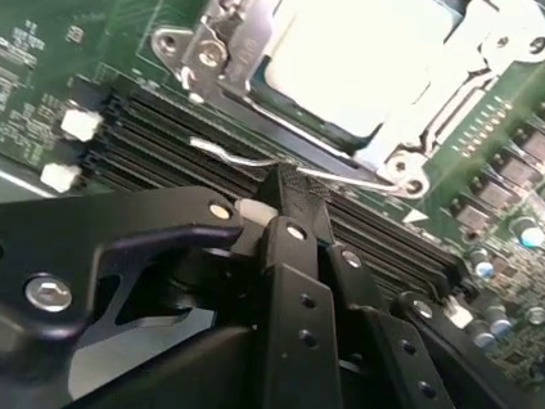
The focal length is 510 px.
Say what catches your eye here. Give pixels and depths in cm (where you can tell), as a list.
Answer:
- thin wire locking lever (342, 174)
- cpu cover (223, 16): 14.4 cm

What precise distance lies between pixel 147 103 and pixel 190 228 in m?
0.072

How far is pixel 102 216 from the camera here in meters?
0.089

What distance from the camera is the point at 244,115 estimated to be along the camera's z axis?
0.162m

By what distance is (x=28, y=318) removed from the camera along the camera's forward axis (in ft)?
0.208

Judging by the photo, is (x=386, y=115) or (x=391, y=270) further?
(x=391, y=270)

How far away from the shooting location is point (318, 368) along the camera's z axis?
0.250 feet

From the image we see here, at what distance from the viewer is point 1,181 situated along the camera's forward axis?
0.167 meters

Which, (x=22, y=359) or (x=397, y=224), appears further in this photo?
(x=397, y=224)

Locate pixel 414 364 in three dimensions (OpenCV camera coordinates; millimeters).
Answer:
(25, 28, 88)

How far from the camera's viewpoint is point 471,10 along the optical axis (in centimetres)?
14.3

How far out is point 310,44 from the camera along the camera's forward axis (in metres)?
0.146

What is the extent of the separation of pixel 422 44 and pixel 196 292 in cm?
9.5

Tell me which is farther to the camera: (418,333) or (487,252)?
(487,252)

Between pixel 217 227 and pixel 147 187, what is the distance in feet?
0.258

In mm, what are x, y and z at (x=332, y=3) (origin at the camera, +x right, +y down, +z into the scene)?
(16, -54, 140)

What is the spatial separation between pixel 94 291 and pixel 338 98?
10.3 centimetres

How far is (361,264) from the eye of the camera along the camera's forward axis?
124 millimetres
